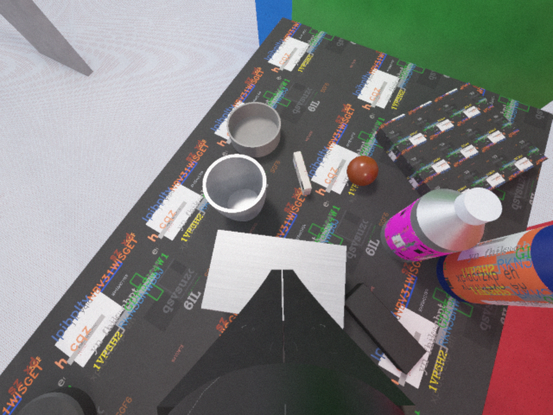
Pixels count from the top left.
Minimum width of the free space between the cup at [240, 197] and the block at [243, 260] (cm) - 2.2 centimeters
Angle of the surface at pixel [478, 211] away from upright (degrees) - 90°
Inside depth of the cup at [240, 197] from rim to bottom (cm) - 7.3 centimeters
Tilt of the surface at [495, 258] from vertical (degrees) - 0°
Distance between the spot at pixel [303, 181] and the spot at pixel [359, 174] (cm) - 7.5 centimeters
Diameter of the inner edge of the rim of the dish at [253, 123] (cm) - 7.7 centimeters
